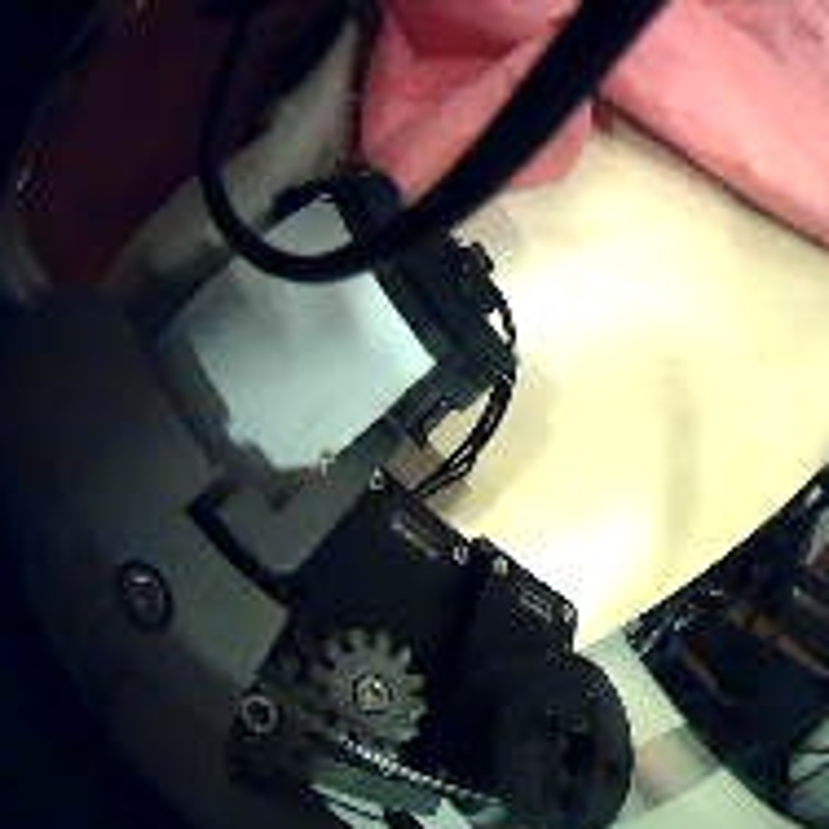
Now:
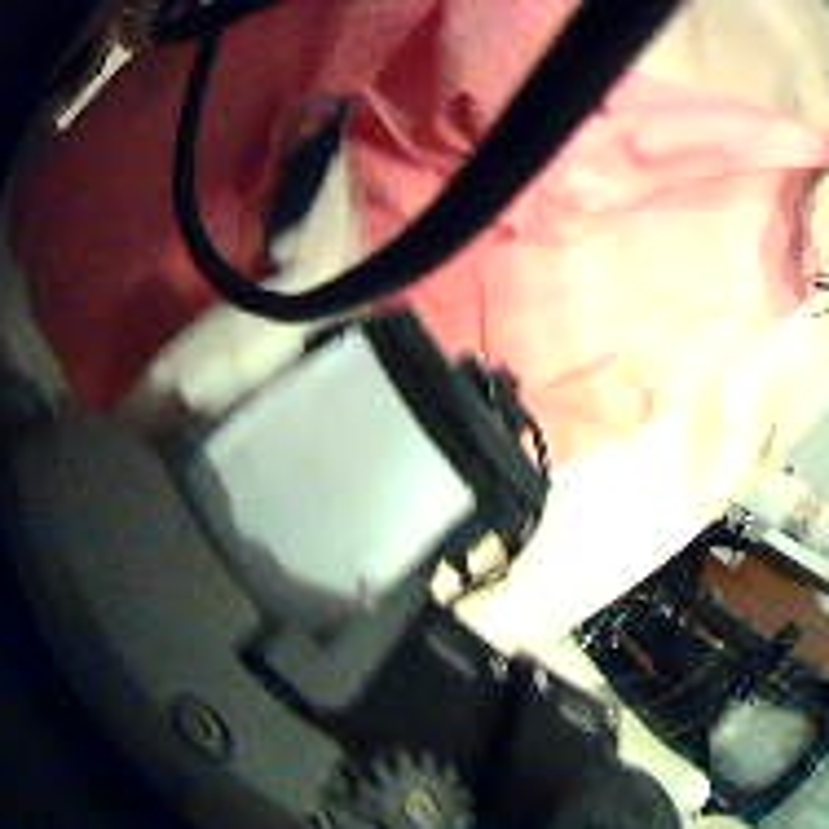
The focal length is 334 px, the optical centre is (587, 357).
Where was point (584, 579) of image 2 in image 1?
[660, 529]
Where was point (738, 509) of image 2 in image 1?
out of view
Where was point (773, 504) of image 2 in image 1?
out of view
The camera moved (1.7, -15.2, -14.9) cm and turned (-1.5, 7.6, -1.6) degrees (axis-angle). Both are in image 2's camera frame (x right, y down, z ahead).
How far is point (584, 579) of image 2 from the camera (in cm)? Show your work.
In image 1: (660, 529)
Lens distortion: too large to triangulate
Depth by eye ~ 31.6 cm
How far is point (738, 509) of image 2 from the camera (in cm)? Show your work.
In image 1: out of view, so can't triangulate
Depth by eye ~ 55.8 cm
